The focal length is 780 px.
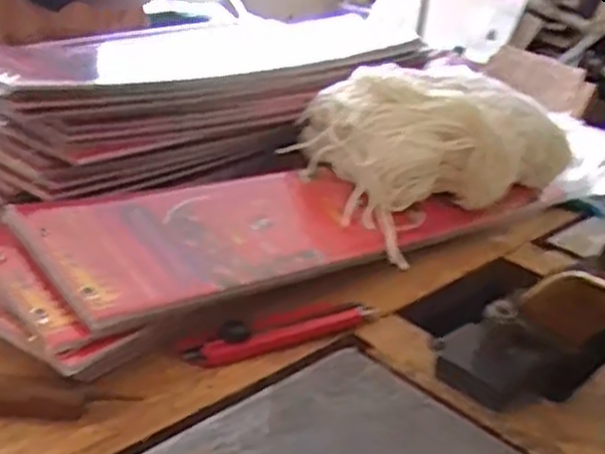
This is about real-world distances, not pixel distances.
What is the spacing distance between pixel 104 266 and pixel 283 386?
128mm

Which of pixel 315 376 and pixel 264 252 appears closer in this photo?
pixel 315 376

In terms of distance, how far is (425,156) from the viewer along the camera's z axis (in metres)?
0.627

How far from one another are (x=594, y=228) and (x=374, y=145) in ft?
0.902

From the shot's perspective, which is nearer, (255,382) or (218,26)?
(255,382)

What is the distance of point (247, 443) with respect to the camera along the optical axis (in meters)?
0.416

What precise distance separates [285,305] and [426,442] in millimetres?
129

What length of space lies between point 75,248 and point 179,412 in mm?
116

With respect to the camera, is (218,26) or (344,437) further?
(218,26)

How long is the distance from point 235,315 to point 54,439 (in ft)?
0.438

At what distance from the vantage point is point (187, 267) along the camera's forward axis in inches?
18.97

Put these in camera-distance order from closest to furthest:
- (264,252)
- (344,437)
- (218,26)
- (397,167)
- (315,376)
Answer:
(344,437)
(315,376)
(264,252)
(397,167)
(218,26)

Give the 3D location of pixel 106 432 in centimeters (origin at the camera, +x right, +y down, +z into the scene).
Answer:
(-10.3, 10.9, 40.8)

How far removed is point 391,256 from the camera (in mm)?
604

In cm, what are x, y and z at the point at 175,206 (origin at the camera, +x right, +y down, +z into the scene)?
(-8.8, -1.4, 53.9)

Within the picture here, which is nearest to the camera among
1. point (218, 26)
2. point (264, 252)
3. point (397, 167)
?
point (264, 252)

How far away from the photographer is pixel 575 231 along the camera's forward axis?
759mm

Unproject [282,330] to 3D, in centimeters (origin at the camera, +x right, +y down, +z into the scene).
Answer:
(-1.3, 6.6, 49.9)

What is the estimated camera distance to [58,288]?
43.2cm

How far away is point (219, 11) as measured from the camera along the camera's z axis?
2.624m

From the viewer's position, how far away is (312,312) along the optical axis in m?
0.521

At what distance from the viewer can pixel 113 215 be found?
0.509m

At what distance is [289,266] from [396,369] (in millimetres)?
99
